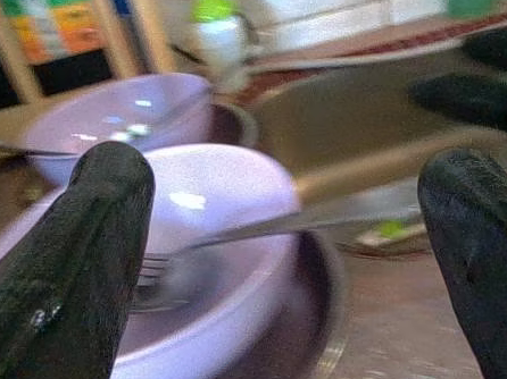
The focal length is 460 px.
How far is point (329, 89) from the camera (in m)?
0.542
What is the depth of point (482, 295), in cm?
7.7
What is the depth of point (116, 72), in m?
0.418
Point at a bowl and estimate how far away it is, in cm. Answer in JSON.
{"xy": [108, 112], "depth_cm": 39.8}
